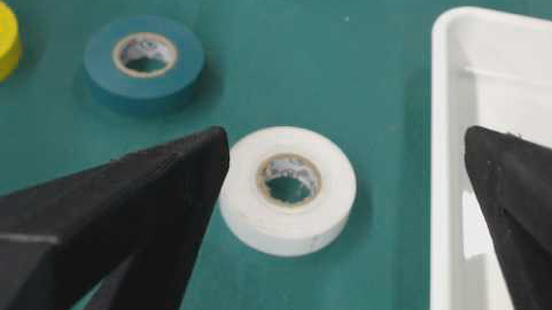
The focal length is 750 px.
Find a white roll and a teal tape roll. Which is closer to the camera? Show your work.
White roll: at (277, 226), depth ≈ 38.8 cm
Teal tape roll: at (144, 62), depth ≈ 46.4 cm
Compare the depths: 38.8 < 46.4
Answer: white roll
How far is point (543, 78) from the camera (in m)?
0.523
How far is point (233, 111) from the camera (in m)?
0.454
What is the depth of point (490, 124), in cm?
49.0
